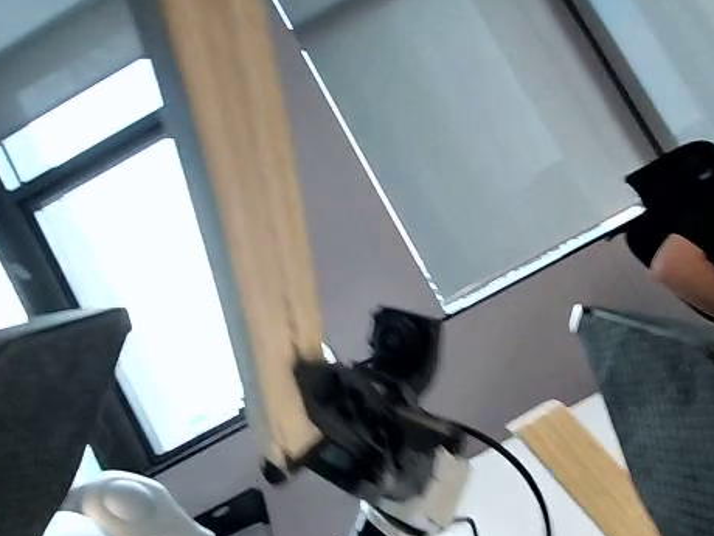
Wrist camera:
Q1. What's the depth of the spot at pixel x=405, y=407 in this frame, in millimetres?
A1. 311 mm

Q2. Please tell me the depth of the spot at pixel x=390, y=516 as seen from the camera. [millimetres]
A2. 327 mm

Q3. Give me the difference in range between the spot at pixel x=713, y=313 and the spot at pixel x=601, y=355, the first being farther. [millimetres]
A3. 860 mm

